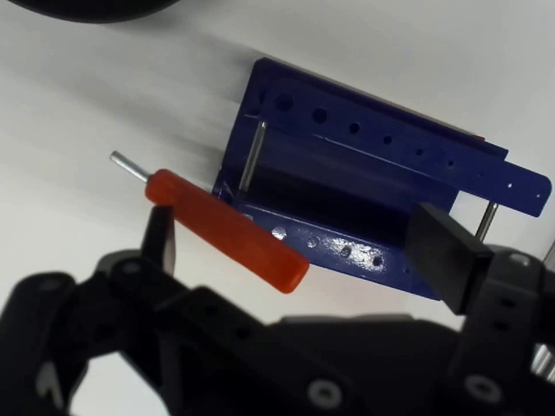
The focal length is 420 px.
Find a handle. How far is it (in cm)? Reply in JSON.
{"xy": [244, 241], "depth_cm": 18.2}
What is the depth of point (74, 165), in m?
0.343
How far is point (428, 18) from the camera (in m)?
0.340
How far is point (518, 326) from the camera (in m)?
0.084
